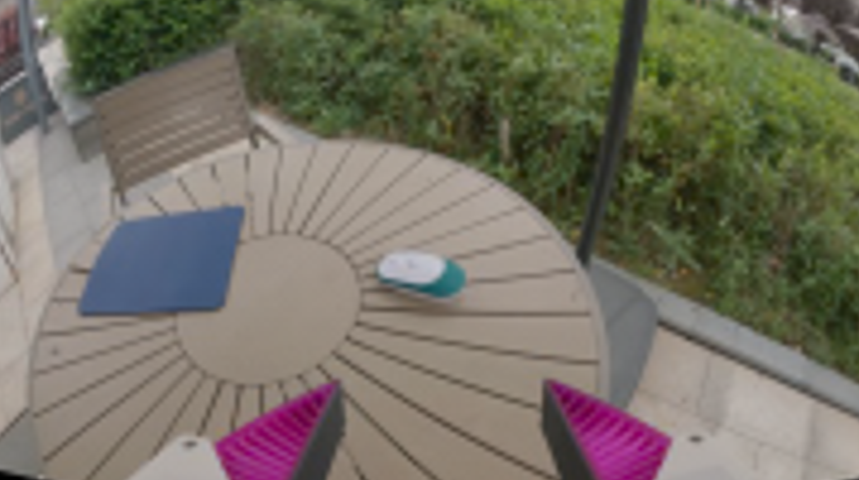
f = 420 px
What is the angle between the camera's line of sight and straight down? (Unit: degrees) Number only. 49
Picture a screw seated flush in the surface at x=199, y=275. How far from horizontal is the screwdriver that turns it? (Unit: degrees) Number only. 90
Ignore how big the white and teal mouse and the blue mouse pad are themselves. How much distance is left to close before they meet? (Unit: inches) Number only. 7.6
